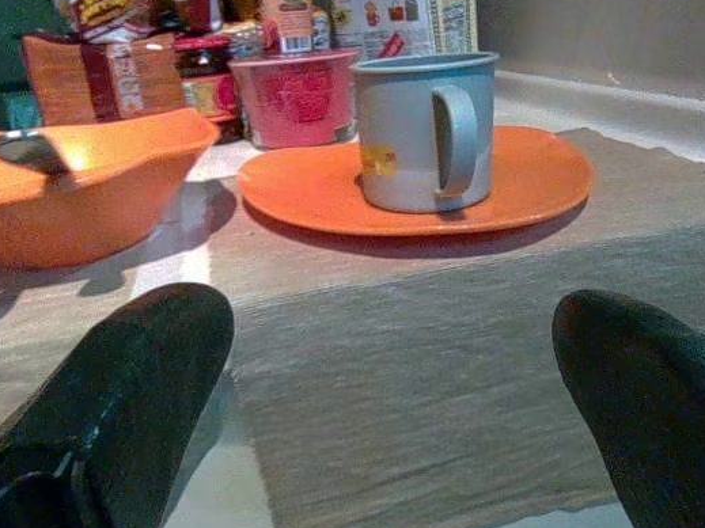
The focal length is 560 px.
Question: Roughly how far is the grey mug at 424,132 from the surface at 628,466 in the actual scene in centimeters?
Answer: 22.6 cm

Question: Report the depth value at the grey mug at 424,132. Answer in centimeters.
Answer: 28.5 cm

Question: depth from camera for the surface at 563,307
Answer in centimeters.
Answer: 10.0 cm

